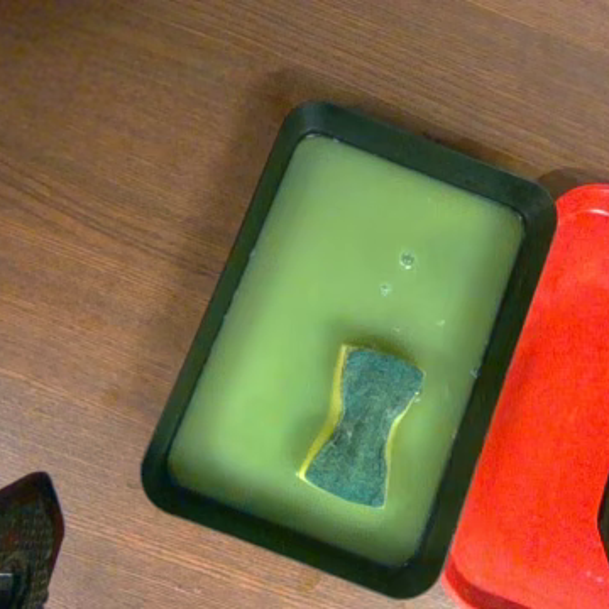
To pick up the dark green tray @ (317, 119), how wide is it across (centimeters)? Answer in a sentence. The dark green tray @ (317, 119) has a width of 19.1 centimeters.
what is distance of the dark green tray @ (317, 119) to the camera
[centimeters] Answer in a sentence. The estimated depth of the dark green tray @ (317, 119) from the camera is 36.6 centimeters.
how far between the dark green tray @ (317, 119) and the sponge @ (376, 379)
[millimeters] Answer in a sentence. The dark green tray @ (317, 119) and the sponge @ (376, 379) are 176 millimeters apart.
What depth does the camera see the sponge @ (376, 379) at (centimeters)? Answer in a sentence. From the lens, the sponge @ (376, 379) is about 35.2 centimeters away.
